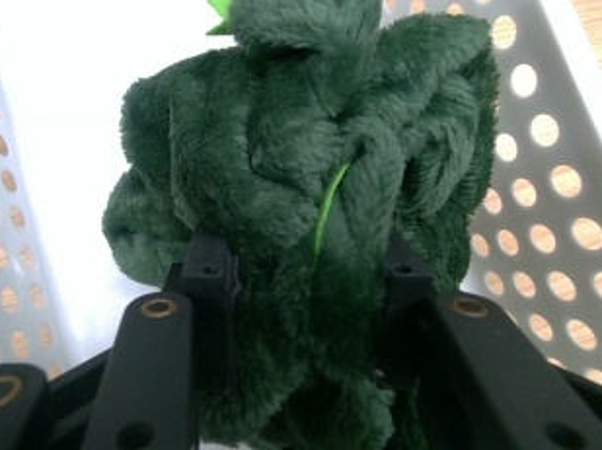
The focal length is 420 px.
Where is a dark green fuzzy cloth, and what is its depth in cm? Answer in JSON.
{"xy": [334, 92], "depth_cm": 7.7}
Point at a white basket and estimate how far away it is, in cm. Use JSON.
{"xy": [564, 240], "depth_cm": 11.2}
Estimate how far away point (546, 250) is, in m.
0.12
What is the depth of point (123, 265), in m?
0.12
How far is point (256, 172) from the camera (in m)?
0.08
